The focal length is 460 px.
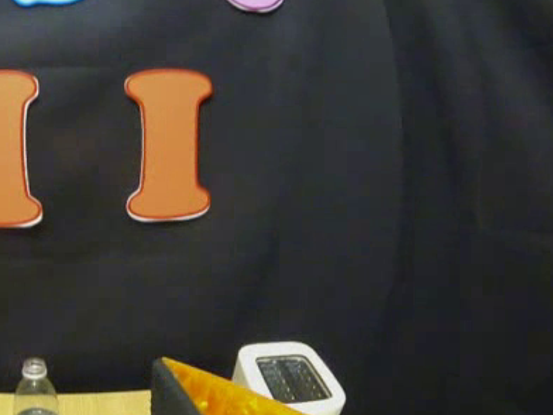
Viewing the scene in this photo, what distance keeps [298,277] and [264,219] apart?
0.18 m

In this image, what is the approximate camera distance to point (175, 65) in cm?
81.4

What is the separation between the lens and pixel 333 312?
3.549ft

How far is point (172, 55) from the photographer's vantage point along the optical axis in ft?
2.65

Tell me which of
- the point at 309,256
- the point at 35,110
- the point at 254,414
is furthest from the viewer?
the point at 309,256

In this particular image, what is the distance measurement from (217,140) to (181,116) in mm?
92

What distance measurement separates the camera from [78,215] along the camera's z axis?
2.515 ft

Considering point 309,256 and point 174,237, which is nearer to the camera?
point 174,237

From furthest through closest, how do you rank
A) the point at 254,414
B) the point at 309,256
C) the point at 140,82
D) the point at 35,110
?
the point at 309,256
the point at 140,82
the point at 35,110
the point at 254,414

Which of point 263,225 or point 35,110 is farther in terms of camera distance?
point 263,225

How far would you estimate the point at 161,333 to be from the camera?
88.9 cm

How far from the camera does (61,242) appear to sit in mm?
760

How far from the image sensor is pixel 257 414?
120 mm

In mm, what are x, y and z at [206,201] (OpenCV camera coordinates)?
(-139, -15, 886)

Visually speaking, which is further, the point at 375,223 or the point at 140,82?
the point at 375,223

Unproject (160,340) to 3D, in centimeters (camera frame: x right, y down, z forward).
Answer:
(-21.9, 31.4, 89.1)

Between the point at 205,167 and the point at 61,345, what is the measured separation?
1.609 feet

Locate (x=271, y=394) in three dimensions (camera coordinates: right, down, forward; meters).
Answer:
(0.022, 0.275, 0.569)

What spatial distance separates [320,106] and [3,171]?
67.2 centimetres

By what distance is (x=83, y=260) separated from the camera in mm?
786

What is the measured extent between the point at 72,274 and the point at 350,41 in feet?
2.74

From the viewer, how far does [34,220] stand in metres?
0.73

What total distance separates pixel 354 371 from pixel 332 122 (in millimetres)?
712
